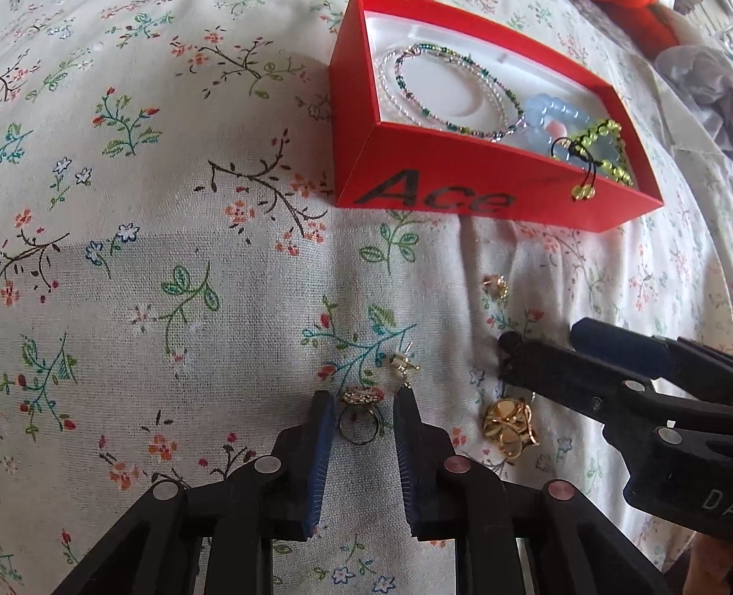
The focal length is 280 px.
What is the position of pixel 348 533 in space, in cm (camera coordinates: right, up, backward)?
(-0.7, -8.6, -10.6)

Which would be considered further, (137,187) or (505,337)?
(505,337)

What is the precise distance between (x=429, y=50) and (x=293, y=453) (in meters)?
0.176

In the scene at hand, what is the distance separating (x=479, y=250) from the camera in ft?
0.507

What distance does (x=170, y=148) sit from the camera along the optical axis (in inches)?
4.40

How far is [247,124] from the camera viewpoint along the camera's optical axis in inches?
4.89

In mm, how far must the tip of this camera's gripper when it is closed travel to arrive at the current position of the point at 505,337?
71

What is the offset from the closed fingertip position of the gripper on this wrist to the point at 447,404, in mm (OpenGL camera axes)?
(34, -6, -4)

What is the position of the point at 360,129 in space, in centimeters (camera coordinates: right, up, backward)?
(-0.2, 5.7, -9.6)

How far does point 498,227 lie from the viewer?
0.160m

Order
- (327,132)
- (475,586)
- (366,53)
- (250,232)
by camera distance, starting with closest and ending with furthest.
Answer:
1. (475,586)
2. (366,53)
3. (250,232)
4. (327,132)

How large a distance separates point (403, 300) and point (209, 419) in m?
0.088

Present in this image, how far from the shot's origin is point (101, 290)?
0.310 ft

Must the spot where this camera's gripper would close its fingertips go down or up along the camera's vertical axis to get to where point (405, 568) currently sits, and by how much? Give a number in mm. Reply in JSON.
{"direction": "down", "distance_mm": 73}

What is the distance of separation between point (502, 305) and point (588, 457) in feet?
0.331

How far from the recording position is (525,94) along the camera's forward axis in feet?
0.442

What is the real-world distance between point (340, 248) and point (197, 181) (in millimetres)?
64

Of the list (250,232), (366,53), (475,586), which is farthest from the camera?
(250,232)

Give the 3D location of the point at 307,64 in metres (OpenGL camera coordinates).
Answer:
(-0.032, 0.128, -0.141)

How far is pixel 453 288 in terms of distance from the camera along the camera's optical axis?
146 millimetres

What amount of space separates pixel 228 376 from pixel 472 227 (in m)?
0.128

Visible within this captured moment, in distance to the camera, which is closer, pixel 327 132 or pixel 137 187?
pixel 137 187

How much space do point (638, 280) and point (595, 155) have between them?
11.4cm

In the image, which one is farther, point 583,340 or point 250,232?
point 583,340

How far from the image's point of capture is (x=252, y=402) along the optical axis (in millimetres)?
111

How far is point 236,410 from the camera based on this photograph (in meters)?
0.108

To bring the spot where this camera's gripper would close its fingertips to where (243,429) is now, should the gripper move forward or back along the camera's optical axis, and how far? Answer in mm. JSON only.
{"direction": "back", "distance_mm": 23}
